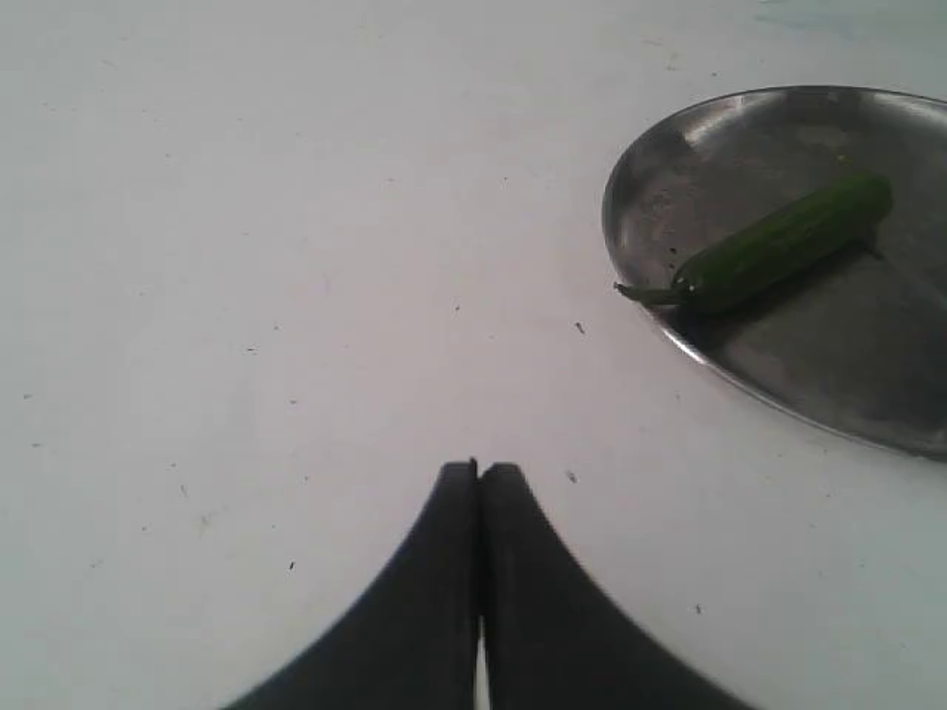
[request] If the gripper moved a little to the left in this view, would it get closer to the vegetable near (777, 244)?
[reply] No
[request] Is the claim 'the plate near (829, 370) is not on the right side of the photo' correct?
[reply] No
